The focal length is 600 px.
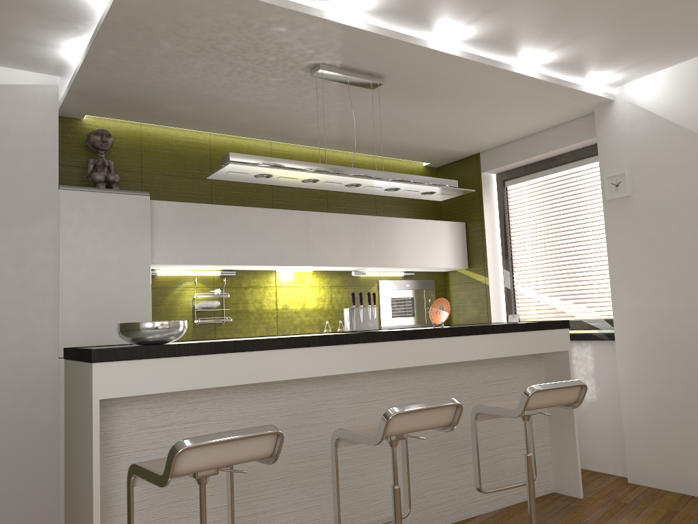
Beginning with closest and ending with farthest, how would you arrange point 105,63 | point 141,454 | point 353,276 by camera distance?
point 141,454 < point 105,63 < point 353,276

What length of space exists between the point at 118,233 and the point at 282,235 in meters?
1.22

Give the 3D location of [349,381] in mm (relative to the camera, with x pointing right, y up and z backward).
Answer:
(2, -639, -3226)

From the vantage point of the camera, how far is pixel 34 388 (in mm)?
3407

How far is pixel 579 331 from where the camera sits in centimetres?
1324

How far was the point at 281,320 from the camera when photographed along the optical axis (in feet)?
15.9

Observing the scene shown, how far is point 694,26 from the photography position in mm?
3406

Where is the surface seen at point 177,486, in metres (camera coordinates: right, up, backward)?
(-0.76, -0.99, -2.67)

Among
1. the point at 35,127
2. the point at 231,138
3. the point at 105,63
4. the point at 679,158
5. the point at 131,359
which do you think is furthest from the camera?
the point at 231,138

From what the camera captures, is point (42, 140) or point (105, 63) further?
point (42, 140)

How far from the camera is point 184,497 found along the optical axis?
2.68 m

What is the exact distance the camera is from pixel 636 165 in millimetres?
4152

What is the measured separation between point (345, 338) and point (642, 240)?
2.36 meters

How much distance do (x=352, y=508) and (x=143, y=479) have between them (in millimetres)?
1338

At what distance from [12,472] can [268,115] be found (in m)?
2.71

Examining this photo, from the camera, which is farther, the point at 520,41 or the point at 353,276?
the point at 353,276

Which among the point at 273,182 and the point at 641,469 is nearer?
the point at 273,182

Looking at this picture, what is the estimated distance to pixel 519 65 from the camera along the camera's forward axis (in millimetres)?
3833

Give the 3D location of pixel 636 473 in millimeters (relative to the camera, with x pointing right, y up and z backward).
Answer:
(1960, -1436, -4113)

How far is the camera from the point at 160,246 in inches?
159

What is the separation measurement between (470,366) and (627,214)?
5.26 feet

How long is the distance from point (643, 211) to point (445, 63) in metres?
1.74

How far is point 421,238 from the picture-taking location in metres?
5.32
